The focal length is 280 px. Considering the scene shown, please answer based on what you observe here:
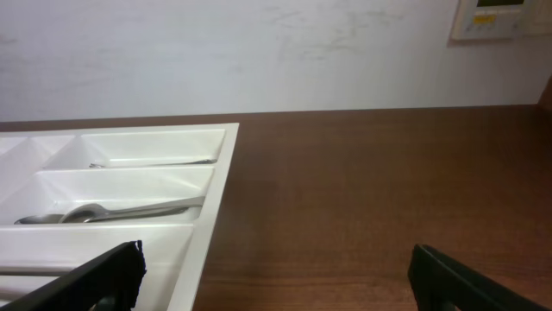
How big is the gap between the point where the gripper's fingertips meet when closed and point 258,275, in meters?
0.21

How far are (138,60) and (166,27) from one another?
3.71 inches

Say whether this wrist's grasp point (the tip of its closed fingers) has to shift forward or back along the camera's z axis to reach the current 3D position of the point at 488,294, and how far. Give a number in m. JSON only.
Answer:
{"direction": "back", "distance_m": 0.033}

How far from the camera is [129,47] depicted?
55.7 centimetres

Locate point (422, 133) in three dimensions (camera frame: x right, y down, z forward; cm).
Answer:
(27.6, -3.9, 51.6)

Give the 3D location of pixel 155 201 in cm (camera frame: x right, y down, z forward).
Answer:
(-16.5, 6.6, 39.1)

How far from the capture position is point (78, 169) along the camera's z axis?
37.6 cm

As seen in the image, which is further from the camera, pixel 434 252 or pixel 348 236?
pixel 348 236

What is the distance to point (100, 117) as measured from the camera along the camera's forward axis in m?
0.64

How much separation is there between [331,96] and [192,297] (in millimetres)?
488

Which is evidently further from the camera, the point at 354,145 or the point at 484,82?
the point at 484,82

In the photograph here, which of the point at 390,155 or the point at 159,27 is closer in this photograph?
the point at 390,155

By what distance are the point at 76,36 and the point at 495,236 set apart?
0.76 meters

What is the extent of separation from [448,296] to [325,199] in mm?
308

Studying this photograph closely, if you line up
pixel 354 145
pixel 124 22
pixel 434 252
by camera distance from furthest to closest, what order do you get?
pixel 124 22 > pixel 354 145 > pixel 434 252

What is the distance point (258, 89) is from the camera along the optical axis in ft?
1.96

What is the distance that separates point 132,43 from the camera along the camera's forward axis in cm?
55.3

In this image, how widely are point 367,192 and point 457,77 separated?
375 millimetres

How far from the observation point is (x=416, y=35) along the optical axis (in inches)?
20.99

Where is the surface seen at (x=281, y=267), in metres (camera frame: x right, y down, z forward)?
(0.009, 0.119, 0.296)

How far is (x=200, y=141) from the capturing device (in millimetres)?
460

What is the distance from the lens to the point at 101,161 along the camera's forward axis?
0.47m

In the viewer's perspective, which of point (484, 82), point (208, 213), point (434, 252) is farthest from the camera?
point (484, 82)

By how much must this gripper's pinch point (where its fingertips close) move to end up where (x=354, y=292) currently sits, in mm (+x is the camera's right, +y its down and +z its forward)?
(77, 97, 171)

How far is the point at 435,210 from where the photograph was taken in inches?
13.72

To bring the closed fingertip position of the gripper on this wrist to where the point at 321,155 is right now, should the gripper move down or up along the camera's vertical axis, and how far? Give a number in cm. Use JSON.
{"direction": "up", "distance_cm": 3.2}

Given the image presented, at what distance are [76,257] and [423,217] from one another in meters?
0.40
